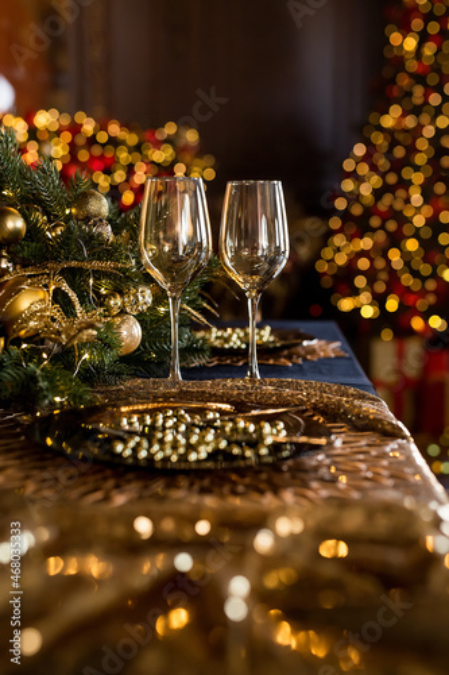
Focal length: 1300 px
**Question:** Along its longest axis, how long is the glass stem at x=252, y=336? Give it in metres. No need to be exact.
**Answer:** 0.1 m

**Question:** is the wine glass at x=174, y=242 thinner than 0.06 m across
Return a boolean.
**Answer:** False

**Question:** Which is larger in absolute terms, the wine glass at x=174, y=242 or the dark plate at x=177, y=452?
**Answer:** The dark plate

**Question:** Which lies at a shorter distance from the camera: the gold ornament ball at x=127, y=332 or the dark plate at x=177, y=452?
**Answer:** The dark plate

